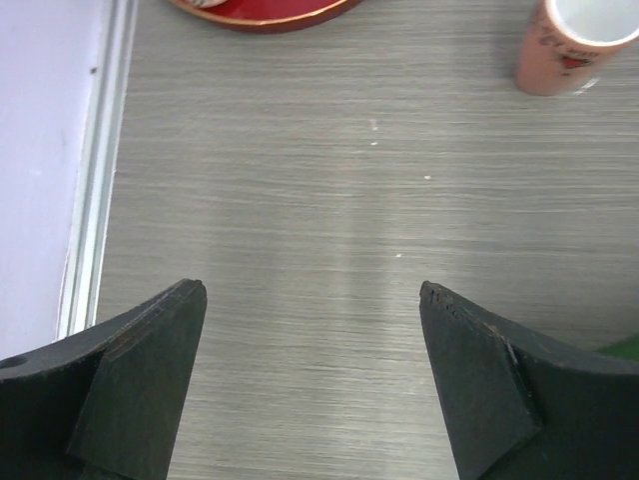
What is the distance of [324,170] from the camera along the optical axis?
350 mm

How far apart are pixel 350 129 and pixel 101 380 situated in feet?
1.020

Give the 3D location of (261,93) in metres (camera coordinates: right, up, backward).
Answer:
(-0.055, 0.139, -0.365)

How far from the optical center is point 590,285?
0.316 meters

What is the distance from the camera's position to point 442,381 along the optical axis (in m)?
0.126

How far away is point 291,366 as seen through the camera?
13.07 inches

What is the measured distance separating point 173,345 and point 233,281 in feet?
0.753

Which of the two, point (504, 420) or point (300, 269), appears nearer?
point (504, 420)

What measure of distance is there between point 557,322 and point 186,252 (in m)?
0.321

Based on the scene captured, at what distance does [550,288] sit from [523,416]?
0.283 meters

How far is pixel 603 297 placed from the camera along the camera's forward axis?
1.030 ft

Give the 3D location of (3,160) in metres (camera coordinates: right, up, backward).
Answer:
(-0.277, 0.071, -0.339)

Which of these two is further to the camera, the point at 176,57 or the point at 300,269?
the point at 176,57

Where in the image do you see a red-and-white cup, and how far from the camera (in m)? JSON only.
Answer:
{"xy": [574, 41], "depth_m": 0.256}

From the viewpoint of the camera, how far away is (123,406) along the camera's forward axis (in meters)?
0.088

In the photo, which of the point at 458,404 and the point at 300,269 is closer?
the point at 458,404

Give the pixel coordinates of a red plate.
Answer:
(265, 13)

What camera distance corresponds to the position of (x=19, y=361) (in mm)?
75

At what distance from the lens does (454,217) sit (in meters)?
0.334
